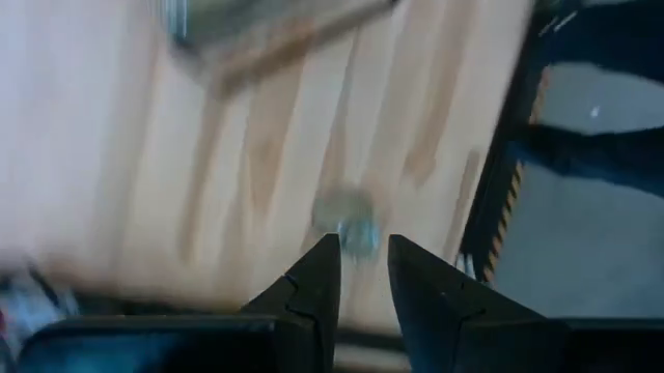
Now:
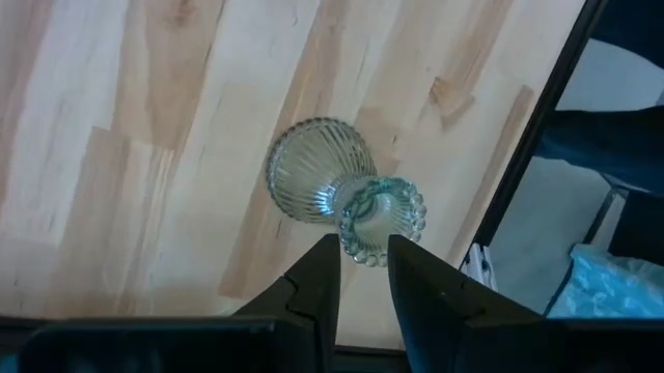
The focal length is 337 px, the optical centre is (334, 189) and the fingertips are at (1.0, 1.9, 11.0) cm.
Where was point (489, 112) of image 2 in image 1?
[449, 170]
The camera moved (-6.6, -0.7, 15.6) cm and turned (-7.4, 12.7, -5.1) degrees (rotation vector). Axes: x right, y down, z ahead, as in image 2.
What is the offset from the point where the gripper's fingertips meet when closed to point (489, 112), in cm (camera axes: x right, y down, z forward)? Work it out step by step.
In image 1: (449, 170)
Lens distortion: small
Corrected for the turn = (449, 170) rotated by (7.4, -12.7, 5.1) degrees = (374, 134)
Parallax in x = 374 - 489 = -115 px
Pixels from centre = 374 - 334 = 40 px
Depth = (focal length * move right - pixels from centre * move ahead) / parallax = (337 * (-6.6) - 40 * 15.6) / (-115) = (-2224.2 - 624) / (-115) = -2848.2 / (-115) = 24.8 cm
Right of the camera = (x - centre x) * depth / focal length = (489 - 334) * 24.8 / 337 = 11.4 cm
Down from the camera = (y - centre y) * depth / focal length = (112 - 189) * 24.8 / 337 = -5.7 cm
Offset = (right, down, depth) - fingertips = (11.4, -5.7, 24.8) - (1.0, 1.9, 11.0) = (10.4, -7.6, 13.8) cm
Between the fingers? no
